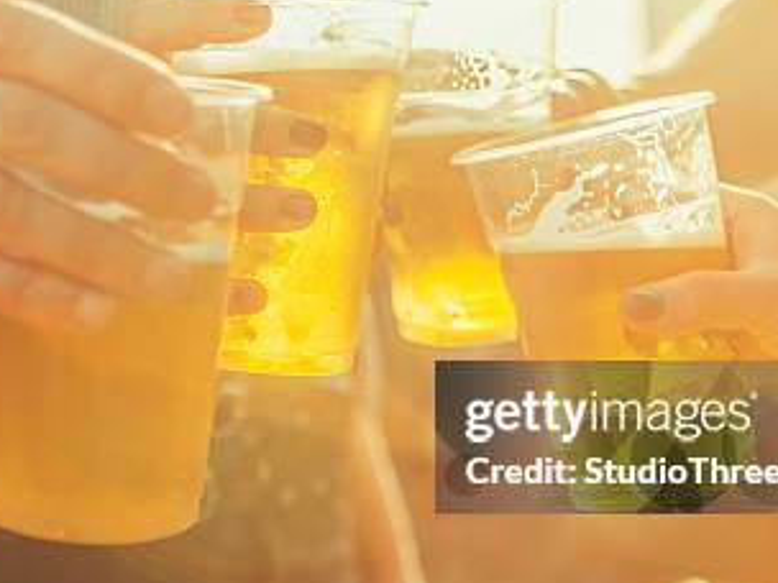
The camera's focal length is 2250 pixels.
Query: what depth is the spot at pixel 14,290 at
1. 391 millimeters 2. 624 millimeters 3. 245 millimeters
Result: 2
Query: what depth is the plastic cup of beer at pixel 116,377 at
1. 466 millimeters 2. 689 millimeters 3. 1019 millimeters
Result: 2
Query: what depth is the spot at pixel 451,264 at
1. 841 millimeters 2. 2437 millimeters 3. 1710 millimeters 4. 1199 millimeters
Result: 1
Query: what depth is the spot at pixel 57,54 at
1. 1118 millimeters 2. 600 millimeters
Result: 2
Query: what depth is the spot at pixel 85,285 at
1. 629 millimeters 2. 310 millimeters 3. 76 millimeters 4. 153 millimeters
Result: 1
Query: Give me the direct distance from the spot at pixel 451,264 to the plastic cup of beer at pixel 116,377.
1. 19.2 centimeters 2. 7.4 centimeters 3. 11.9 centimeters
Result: 1
